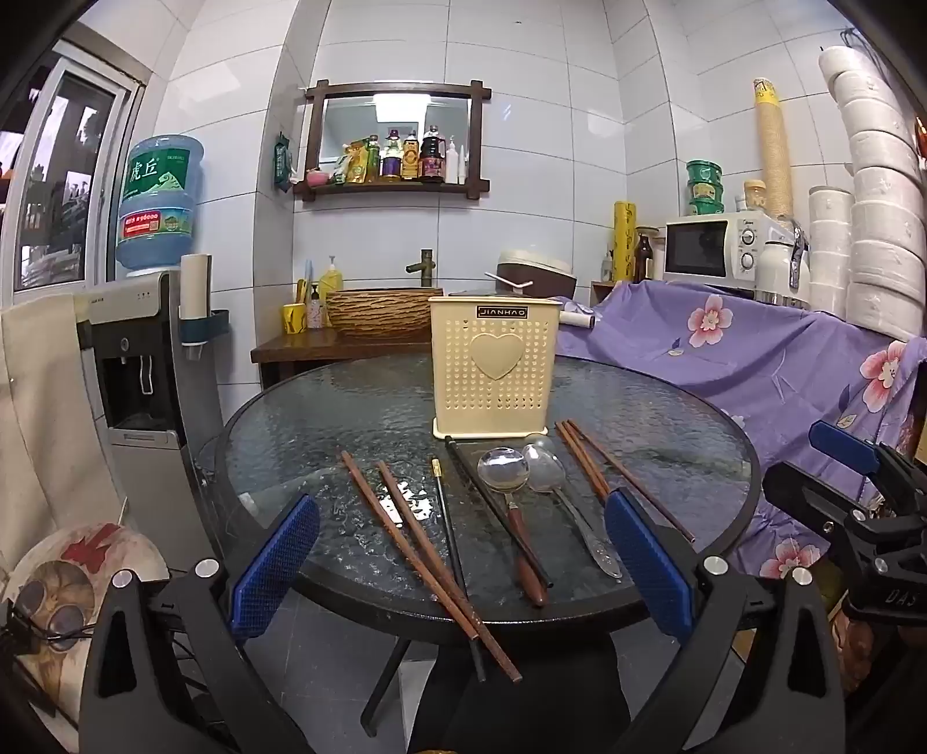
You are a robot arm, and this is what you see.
Input: Would turning the camera right swing it toward or away from the purple flowered cloth seen at (753, 360)?
Output: toward
Input: Pushing the purple flowered cloth seen at (753, 360) leftward: does that bring it nearer the image centre?
Output: yes
